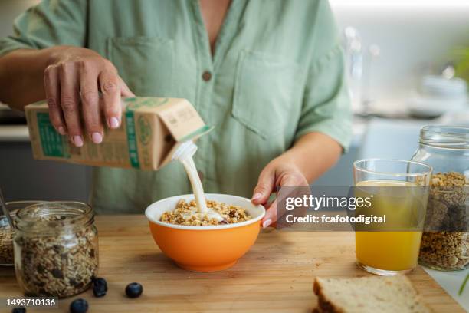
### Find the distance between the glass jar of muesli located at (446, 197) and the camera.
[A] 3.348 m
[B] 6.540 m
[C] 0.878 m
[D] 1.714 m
C

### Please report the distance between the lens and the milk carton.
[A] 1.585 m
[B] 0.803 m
B

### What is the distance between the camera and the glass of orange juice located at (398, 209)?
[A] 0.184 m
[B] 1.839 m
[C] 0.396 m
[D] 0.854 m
D

